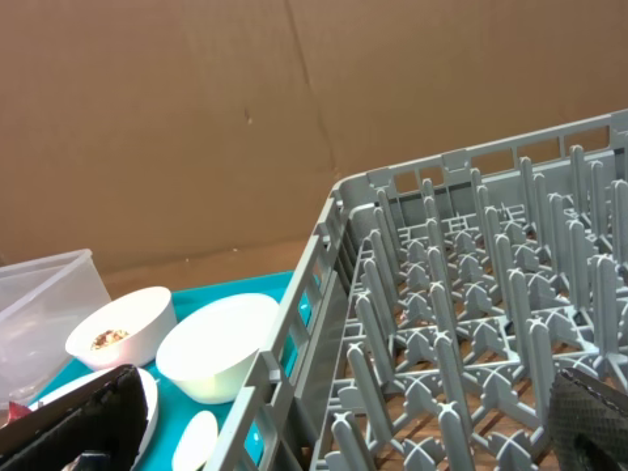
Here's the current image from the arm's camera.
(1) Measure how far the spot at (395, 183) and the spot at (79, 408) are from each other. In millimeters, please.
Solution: 484 mm
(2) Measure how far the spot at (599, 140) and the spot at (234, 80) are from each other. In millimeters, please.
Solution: 472 mm
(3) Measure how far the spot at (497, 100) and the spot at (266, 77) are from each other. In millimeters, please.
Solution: 307 mm
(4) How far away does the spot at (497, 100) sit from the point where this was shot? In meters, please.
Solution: 0.521 m
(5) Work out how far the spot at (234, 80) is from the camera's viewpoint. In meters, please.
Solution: 0.596 m
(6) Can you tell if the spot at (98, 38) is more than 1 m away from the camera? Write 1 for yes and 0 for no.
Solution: 0
